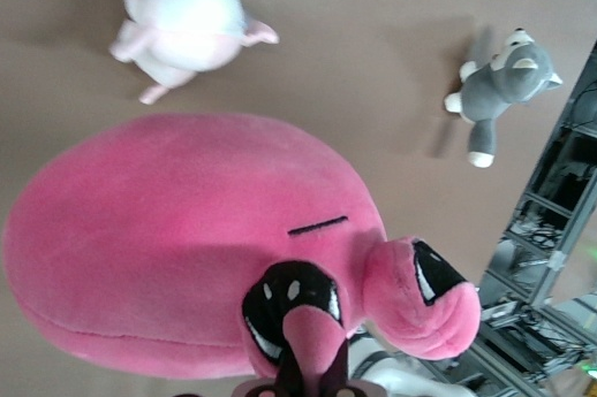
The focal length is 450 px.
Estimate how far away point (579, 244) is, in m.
1.87
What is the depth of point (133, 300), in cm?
17.5
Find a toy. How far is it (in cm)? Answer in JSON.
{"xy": [180, 241], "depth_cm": 18.2}
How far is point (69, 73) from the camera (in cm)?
50.7
